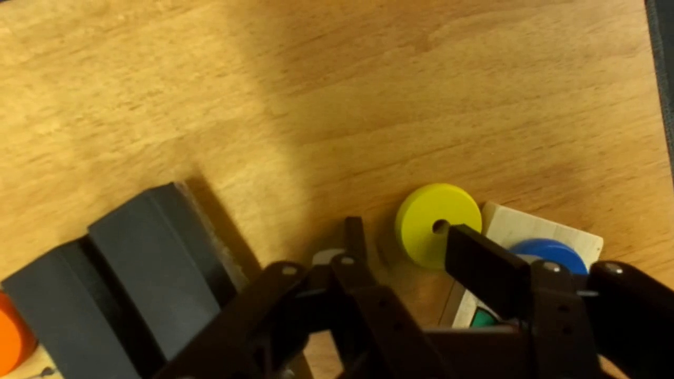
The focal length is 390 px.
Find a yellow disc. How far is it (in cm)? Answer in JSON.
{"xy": [421, 211], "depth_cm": 16.3}
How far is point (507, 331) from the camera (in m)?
0.097
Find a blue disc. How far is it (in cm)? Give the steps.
Pixel: (550, 250)
Edges: (520, 241), (584, 264)
Apparent span = √((584 − 520)² + (264 − 241)²) = 68 px
True span ≈ 2.6 cm
Distance from the camera = focal length × true span / apparent span = 390 × 2.6 / 68 = 14.9 cm
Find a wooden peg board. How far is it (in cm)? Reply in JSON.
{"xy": [526, 227], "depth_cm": 16.1}
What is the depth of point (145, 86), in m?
0.154
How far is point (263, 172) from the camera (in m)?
0.164
